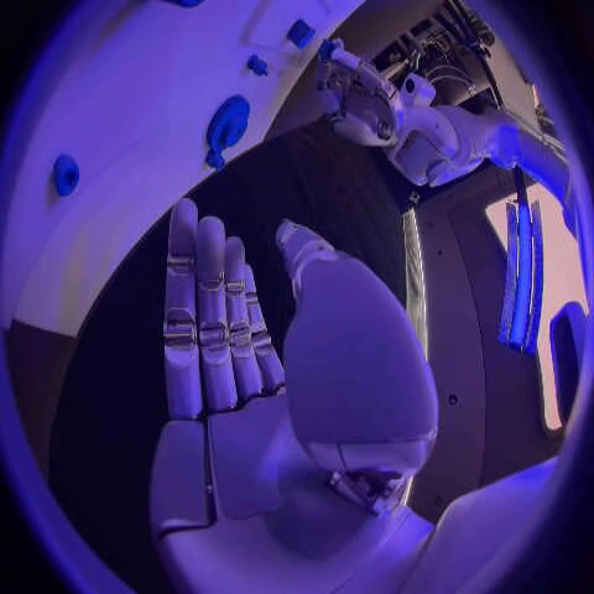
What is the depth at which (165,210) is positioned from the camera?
0.16 metres

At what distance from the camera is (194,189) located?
19.4 cm

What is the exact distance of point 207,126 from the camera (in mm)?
124

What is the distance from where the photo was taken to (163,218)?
163 millimetres

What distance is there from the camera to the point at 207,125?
0.12m

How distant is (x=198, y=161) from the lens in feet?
0.51

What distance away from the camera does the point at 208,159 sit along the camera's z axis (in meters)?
0.16

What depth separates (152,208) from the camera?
13.2 cm

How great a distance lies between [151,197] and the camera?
12.0cm
